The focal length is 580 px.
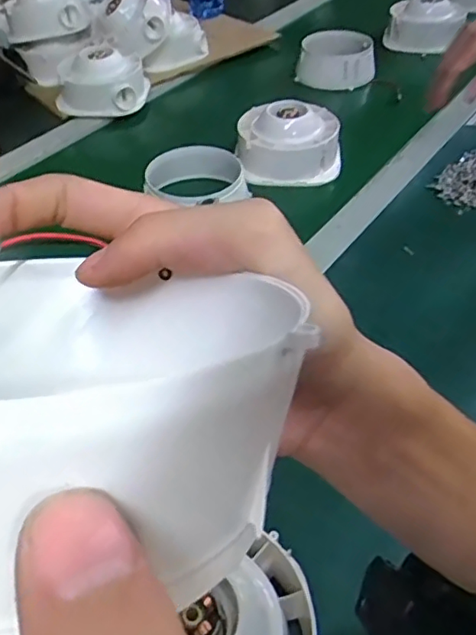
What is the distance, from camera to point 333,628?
359 mm

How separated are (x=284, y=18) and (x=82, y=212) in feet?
4.654

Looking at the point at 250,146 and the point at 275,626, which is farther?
the point at 250,146

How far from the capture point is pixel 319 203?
30.33 inches

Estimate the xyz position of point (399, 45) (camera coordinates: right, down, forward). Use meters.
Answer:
(0.283, -0.476, 0.996)

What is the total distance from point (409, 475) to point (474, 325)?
0.353 metres

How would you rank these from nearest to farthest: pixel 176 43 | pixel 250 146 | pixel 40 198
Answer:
pixel 40 198 → pixel 250 146 → pixel 176 43

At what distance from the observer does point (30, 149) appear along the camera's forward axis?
752mm

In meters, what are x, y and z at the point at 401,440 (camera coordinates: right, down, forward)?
(0.059, 0.044, 0.214)

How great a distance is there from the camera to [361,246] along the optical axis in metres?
0.586

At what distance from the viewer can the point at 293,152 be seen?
0.696 meters

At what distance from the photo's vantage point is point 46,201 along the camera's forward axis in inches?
7.71

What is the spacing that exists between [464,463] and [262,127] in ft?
1.874

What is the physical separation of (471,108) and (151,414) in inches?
27.39

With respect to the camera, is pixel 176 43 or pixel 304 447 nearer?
pixel 304 447

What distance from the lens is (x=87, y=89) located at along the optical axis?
803 millimetres

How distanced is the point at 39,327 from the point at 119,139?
723 millimetres

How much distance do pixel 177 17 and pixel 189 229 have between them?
88.0 centimetres

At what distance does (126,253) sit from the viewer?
0.175 m

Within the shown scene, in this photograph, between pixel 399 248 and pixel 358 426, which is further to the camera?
pixel 399 248

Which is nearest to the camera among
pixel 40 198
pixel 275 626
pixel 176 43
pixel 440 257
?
pixel 40 198

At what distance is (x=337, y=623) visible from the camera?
14.21 inches

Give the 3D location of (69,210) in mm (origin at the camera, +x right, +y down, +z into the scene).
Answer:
(-59, -38, 199)
